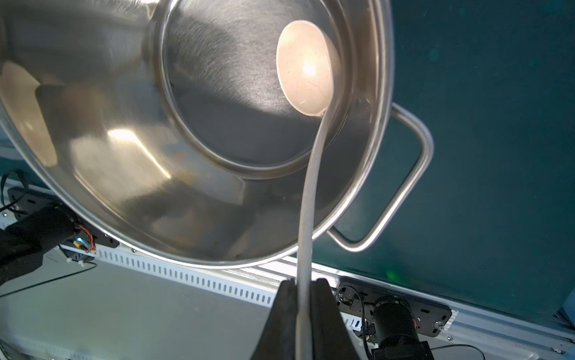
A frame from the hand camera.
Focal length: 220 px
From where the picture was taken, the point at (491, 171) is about 0.29 meters away.
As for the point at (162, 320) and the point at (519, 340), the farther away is the point at (162, 320).
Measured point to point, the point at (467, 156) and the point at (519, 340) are 0.35 meters apart.
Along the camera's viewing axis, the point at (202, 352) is 0.54 meters out.
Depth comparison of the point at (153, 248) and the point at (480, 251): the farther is the point at (480, 251).
